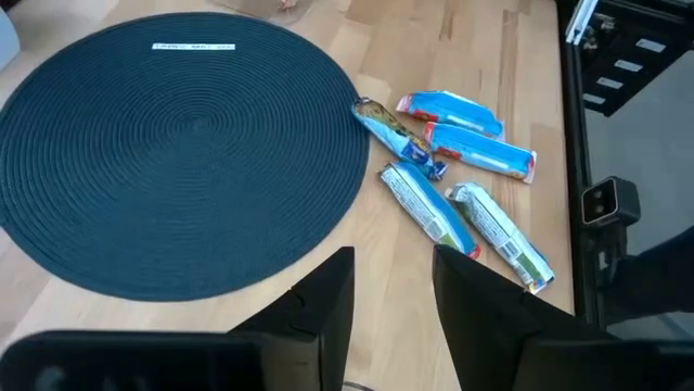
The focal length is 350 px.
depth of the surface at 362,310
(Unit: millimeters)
315 millimeters
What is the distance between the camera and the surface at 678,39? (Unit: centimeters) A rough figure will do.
60 centimeters
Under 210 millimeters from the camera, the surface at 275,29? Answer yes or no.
no
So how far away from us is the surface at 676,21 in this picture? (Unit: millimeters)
588 millimeters
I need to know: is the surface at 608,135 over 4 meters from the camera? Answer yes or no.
no
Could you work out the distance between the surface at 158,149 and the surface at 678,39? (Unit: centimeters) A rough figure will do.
83 centimeters
